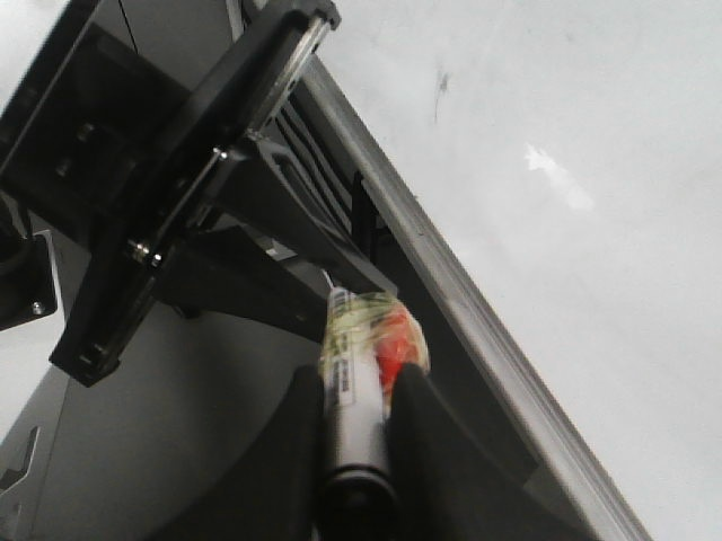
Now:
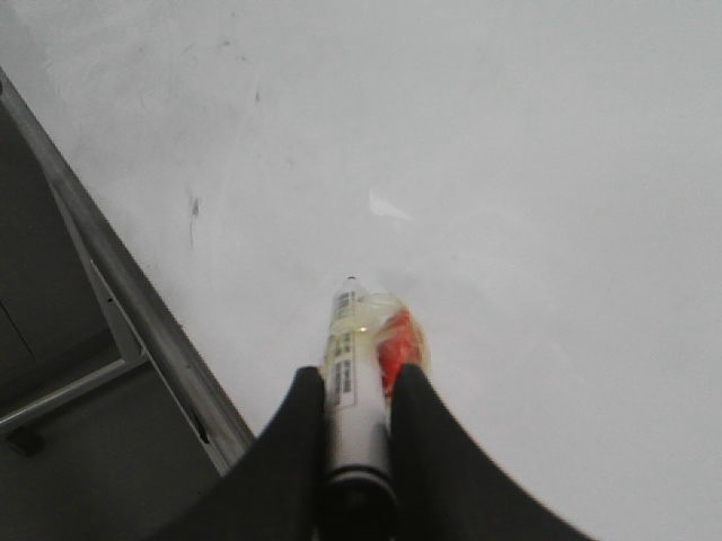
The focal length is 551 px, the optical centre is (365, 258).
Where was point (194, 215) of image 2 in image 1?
[442, 91]
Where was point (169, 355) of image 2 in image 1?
[403, 223]
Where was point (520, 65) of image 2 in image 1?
out of view
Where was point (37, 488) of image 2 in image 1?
[191, 348]
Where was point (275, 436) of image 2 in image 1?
on the gripper
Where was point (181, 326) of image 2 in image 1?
[415, 197]
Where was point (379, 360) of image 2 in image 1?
moved
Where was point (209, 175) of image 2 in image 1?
[463, 50]
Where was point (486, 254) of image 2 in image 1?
out of view
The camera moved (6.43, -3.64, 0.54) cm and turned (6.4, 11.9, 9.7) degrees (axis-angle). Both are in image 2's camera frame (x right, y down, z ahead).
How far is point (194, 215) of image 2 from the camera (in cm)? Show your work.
In image 1: (442, 91)
Lens distortion: small
With the camera's turn undone = (442, 91) rotated by (-6.4, -11.9, -9.7) degrees = (304, 156)
Disparity in x = 304 - 194 = 110 px
Pixels from centre = 304 - 365 = -61 px
Depth = (focal length · move right - pixels from centre · move ahead) / disparity = (551 · 6.43 - (-61) · 0.54) / 110 = (3542.93 - (-32.94)) / 110 = 3575.87 / 110 = 32.5 cm
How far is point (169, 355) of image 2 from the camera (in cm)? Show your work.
In image 1: (403, 223)
Lens distortion: small
With the camera's turn undone = (403, 223) rotated by (-6.4, -11.9, -9.7) degrees = (287, 288)
Disparity in x = 287 - 169 = 118 px
Pixels from centre = 287 - 365 = -78 px
Depth = (focal length · move right - pixels from centre · move ahead) / disparity = (551 · 6.43 - (-78) · 0.54) / 118 = (3542.93 - (-42.12)) / 118 = 3585.05 / 118 = 30.4 cm
